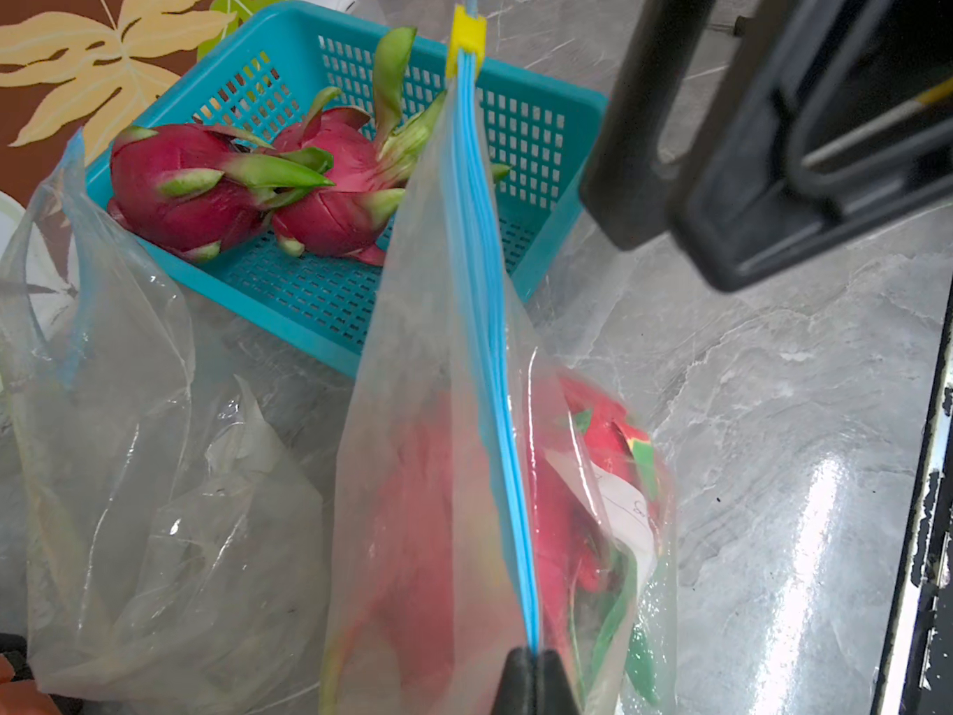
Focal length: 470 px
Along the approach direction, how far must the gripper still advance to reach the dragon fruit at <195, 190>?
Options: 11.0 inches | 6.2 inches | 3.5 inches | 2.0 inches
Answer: 11.0 inches
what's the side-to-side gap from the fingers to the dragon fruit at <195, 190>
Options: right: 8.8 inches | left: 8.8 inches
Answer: left: 8.8 inches
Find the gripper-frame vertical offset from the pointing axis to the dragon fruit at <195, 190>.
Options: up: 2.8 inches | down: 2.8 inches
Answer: up: 2.8 inches
